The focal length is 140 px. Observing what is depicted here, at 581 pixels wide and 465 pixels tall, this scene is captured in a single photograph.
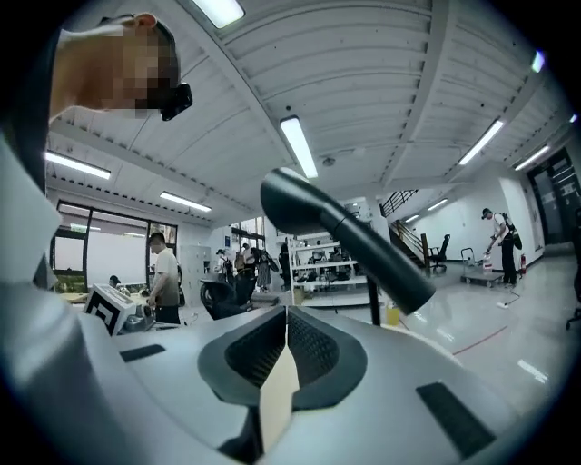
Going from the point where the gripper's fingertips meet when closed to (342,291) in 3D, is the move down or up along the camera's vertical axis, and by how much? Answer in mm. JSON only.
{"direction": "down", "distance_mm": 1327}

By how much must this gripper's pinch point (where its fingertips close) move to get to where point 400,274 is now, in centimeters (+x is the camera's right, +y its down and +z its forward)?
(12.0, -1.8, 0.5)

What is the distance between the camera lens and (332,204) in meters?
0.19

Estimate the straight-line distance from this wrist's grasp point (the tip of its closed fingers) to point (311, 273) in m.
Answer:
3.14

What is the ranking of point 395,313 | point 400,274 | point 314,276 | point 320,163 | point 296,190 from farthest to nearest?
point 314,276, point 320,163, point 395,313, point 296,190, point 400,274

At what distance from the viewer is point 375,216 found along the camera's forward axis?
2778 mm

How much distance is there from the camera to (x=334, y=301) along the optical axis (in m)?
2.75

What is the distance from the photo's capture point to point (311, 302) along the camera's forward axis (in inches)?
113.80

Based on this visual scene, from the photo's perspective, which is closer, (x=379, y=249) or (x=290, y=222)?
(x=379, y=249)

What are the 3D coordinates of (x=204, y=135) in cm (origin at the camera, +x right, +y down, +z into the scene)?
(-112.1, -141.8, 145.1)

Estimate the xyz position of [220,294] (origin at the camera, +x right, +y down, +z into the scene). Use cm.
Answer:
(-41.3, 34.4, 77.4)

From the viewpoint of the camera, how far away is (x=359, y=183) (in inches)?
121.42

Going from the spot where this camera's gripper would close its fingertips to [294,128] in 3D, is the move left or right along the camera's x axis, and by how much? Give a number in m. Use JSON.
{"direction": "right", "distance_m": 0.090}

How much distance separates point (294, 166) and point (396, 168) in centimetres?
206.4

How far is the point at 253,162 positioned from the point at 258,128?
703 millimetres

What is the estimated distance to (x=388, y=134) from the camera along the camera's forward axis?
1.57 meters

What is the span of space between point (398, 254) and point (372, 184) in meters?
3.84

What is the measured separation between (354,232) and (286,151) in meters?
2.02

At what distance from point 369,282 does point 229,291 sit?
0.80 m

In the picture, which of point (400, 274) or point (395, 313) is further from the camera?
point (395, 313)

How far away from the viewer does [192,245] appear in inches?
149.68

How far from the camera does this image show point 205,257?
4191 mm

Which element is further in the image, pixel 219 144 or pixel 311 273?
pixel 311 273

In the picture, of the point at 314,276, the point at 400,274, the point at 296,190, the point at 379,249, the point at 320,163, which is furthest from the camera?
the point at 314,276

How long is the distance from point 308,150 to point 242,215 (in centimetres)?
328.0

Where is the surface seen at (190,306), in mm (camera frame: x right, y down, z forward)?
(-2881, 2006, 3372)

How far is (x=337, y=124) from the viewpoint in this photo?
151.2cm
